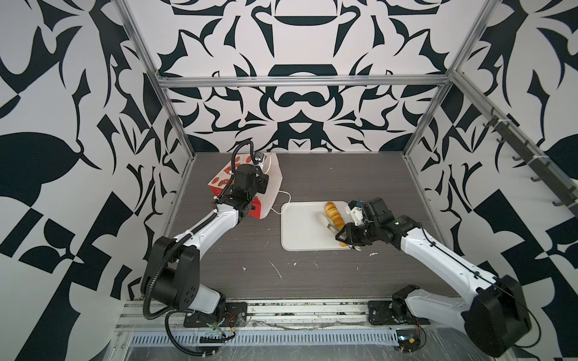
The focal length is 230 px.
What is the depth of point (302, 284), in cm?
81.5
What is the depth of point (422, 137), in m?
1.150
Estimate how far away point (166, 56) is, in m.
0.879
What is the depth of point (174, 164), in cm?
112.3
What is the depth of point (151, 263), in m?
0.445
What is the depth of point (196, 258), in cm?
45.0
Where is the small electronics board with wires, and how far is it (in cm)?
(409, 339), 71.3 cm
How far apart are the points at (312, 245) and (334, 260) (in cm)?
9.8
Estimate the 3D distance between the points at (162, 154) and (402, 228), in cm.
99.0
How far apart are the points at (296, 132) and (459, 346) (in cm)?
100.5
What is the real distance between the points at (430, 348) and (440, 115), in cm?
89.2
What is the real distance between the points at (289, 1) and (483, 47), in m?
0.691
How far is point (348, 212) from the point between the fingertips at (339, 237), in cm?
10.3
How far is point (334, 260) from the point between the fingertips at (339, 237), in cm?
12.0
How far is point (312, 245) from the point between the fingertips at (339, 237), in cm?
13.0
